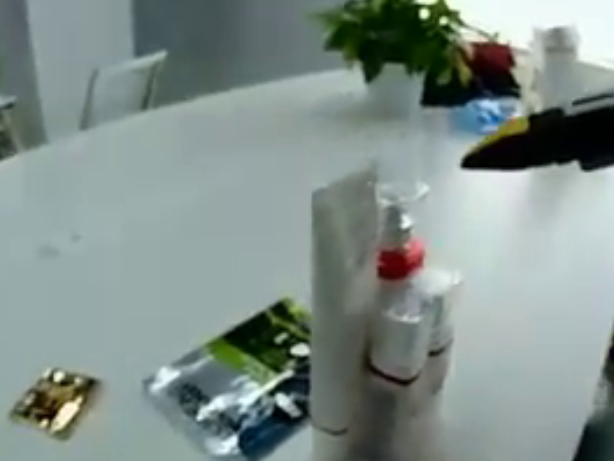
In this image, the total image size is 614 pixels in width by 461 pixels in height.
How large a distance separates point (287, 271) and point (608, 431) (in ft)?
1.11

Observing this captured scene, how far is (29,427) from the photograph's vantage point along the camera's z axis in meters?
0.31

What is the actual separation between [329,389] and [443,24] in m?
1.04

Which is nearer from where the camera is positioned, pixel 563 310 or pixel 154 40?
pixel 563 310

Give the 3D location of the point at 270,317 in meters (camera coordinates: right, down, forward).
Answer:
(-0.032, 0.077, 0.430)

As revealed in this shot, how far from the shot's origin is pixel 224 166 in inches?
31.98

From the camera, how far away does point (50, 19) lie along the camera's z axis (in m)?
2.25

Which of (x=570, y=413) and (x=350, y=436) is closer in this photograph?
(x=350, y=436)

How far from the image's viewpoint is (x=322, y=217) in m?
0.21

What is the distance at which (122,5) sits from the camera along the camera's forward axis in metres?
2.58

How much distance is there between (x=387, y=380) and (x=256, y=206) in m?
0.43

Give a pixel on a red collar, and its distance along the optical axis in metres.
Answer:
(401, 261), 0.272 metres

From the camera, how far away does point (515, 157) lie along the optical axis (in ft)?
0.85

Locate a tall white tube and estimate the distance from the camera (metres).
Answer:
[340, 308], 0.235 metres

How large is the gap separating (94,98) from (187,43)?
2213 mm

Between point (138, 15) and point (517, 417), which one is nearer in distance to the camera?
point (517, 417)

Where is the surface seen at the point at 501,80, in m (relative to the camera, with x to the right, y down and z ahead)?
(0.620, -0.495, 1.450)

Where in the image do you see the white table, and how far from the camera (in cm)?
(75, 285), 48.8 cm

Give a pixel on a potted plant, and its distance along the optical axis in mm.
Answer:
(401, 24), 1056 mm

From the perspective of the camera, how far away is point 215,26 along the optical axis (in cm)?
298.6

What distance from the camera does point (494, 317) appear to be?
429 mm
